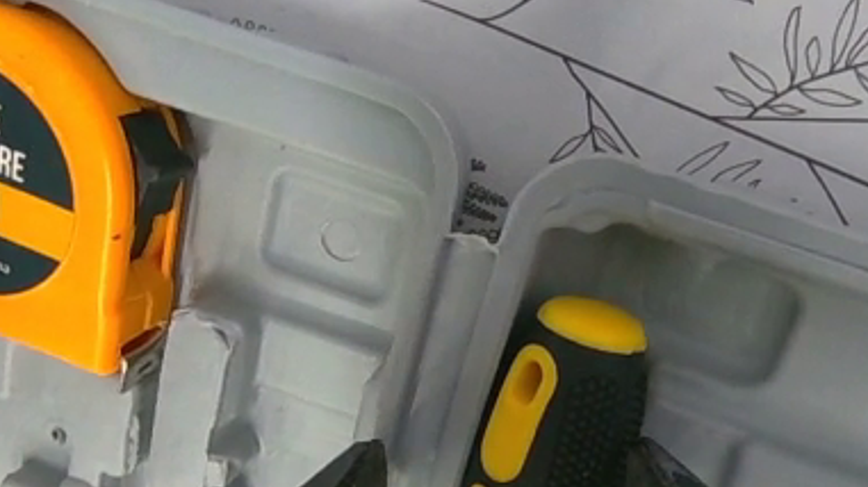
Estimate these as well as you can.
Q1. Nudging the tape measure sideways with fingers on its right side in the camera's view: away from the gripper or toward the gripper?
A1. away from the gripper

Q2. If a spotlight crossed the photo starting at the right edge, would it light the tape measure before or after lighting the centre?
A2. after

